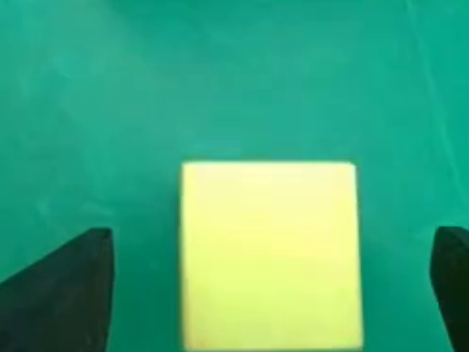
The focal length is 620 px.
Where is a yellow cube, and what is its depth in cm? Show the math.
Location: (270, 255)
Edges: (181, 257), (359, 257)
Size in the image = 359 - 181 = 178 px
Real size ≈ 3.2 cm
Distance from the camera = focal length · real size / size in the image = 620 · 3.2 / 178 = 11.1 cm
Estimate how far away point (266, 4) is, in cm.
13.4
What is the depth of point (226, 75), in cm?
12.9
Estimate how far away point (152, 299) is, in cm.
11.9
